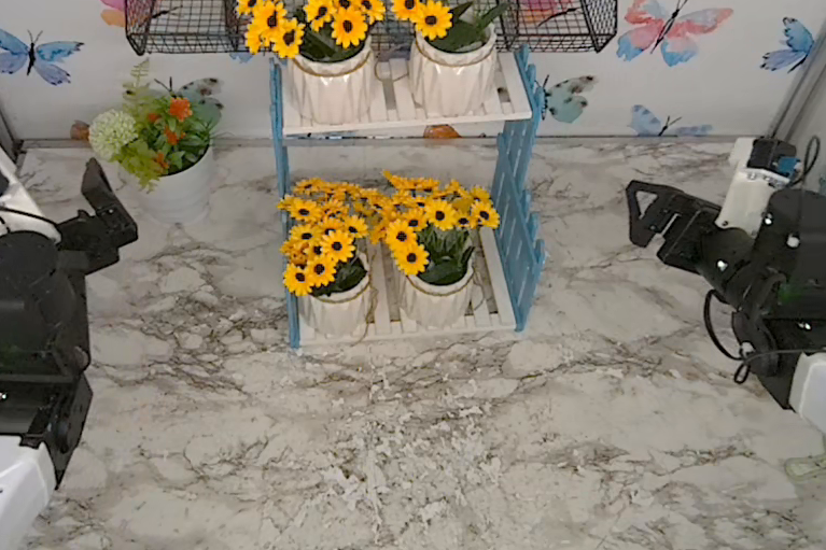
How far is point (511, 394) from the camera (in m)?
0.97
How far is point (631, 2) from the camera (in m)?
1.09
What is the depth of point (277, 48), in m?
0.78
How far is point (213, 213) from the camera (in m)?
1.14
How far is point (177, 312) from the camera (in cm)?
104.5
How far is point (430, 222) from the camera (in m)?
0.90
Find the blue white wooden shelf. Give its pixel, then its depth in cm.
(480, 153), 122.3 cm
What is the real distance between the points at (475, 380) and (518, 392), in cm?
5.3
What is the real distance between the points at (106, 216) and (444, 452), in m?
0.47
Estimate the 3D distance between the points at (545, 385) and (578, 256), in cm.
20.9
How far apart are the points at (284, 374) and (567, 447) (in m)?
0.34
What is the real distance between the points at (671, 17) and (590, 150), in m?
0.22
